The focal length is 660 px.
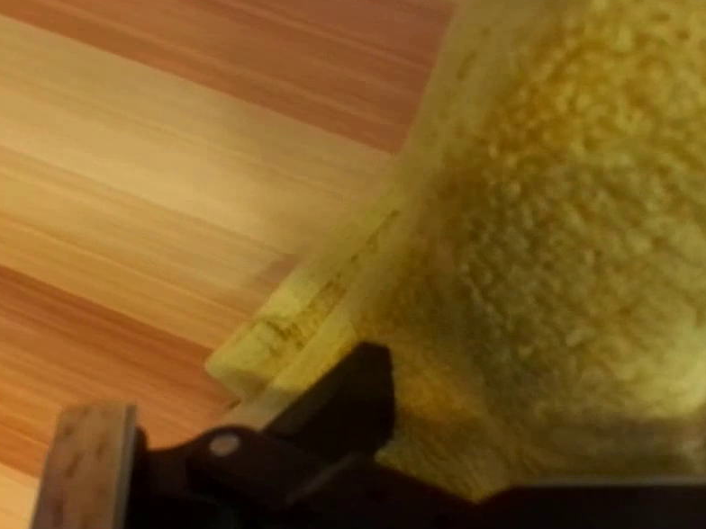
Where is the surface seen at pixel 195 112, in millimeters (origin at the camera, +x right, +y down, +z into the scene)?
(-33, -32, 145)

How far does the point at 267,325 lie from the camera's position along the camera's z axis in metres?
0.147

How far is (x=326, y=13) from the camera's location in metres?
0.130

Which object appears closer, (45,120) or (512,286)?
(512,286)

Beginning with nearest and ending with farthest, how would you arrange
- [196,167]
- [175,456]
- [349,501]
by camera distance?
[349,501] → [175,456] → [196,167]

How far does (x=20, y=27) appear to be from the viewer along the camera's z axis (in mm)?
153

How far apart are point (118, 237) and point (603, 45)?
4.53 inches

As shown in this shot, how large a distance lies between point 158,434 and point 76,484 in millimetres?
80

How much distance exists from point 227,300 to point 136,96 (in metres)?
0.048

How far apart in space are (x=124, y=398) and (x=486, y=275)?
10.5 centimetres

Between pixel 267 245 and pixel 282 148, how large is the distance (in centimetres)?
2.2

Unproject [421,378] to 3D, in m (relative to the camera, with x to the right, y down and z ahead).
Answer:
(0.014, 0.023, 0.134)

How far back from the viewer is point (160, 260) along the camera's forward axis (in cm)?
16.0

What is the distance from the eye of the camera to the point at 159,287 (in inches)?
6.38

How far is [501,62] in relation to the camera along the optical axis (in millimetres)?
111

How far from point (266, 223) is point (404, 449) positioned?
57 mm

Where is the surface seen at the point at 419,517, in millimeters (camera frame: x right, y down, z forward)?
(8, 32, 82)

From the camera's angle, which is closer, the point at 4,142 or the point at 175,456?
the point at 175,456

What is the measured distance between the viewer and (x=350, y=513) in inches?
3.31

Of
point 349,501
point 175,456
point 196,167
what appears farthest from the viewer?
point 196,167

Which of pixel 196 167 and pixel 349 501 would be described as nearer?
pixel 349 501

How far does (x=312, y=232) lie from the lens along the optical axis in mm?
143

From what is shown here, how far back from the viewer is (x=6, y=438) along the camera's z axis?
19.3 cm
